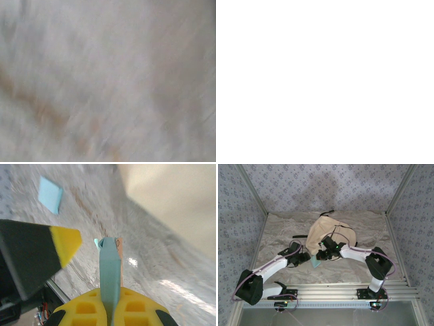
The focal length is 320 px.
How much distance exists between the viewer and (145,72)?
13.0cm

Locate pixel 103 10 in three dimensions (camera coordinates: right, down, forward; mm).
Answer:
(-1, -26, 122)

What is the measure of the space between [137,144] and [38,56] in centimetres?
5.4

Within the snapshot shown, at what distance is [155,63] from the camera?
13.1 centimetres

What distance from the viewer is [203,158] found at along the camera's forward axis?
144 millimetres

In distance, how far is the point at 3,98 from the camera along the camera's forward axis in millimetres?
114

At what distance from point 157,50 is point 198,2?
2.7cm

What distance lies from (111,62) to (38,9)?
0.107ft

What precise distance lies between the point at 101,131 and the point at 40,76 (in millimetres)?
33

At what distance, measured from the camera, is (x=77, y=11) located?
119 millimetres

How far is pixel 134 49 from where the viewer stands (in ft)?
0.418

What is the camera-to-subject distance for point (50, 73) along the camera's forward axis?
0.389 feet

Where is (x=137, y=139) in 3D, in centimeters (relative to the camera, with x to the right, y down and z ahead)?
(1.3, 2.5, 13.2)

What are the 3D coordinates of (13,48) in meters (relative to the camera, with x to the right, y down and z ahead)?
(-0.033, -0.011, 0.114)

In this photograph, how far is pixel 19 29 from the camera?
114mm

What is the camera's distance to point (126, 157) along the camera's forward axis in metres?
0.132

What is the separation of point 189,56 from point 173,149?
4.2 cm
